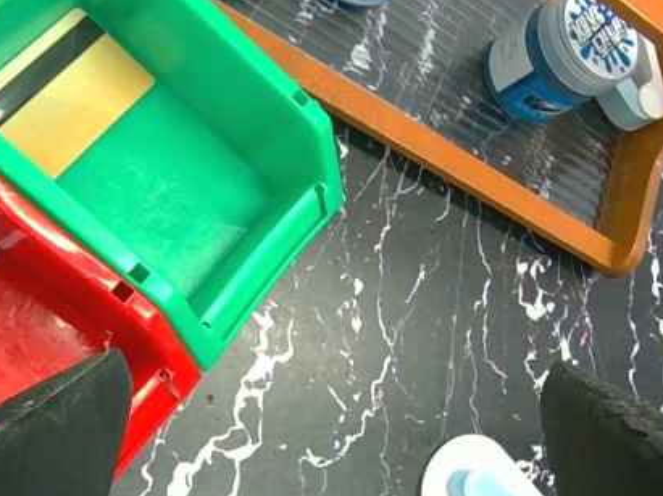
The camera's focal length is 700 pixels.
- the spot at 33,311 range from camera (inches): 13
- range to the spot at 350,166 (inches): 17
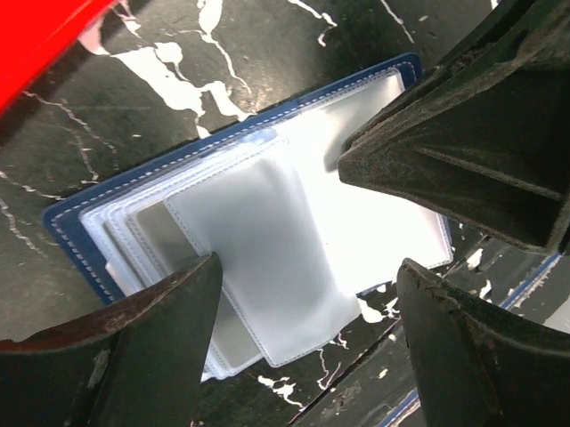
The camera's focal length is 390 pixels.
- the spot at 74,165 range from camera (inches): 5
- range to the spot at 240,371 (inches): 8
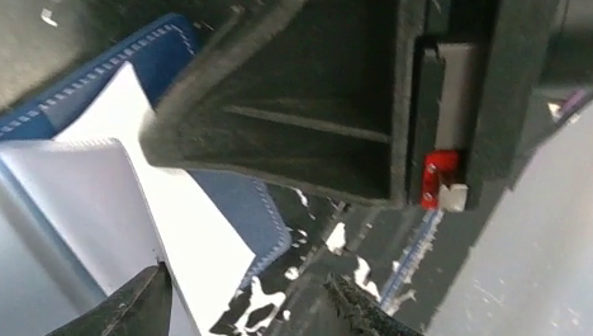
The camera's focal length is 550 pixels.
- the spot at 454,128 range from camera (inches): 5
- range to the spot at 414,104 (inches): 5
